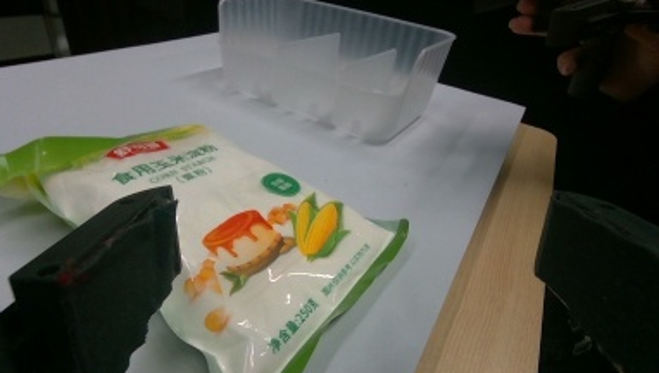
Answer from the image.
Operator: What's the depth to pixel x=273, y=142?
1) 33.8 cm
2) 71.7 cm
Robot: 1
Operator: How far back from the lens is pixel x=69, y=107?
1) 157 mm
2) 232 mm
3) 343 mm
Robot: 3
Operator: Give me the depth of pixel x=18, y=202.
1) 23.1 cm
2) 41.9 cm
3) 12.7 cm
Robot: 1
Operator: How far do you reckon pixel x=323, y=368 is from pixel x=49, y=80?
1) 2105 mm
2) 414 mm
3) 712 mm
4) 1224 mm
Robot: 2
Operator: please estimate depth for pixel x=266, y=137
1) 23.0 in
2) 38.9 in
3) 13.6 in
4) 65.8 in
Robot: 3
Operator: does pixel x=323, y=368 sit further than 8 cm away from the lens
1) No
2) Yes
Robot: 2
